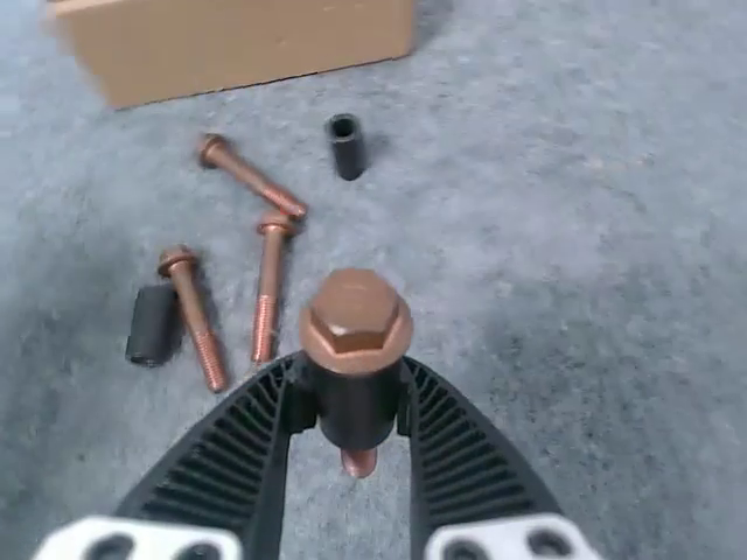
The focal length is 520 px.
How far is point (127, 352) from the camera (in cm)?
23.8
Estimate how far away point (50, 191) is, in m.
0.297
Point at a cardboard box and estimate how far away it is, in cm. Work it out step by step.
Pixel: (146, 51)
Edge pixels: (75, 53), (405, 53)
Apparent span = 405 - 75 = 330 px
Physical span ≈ 18.0 cm
Distance from the camera = focal length · physical span / apparent span = 520 · 18.0 / 330 = 28.4 cm
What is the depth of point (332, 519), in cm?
21.7
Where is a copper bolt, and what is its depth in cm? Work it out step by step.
Pixel: (177, 261)
Edge pixels: (173, 247), (206, 383)
Apparent span = √((206 - 173)² + (383 - 247)²) = 140 px
Physical span ≈ 6.9 cm
Distance from the camera = focal length · physical span / apparent span = 520 · 6.9 / 140 = 25.6 cm
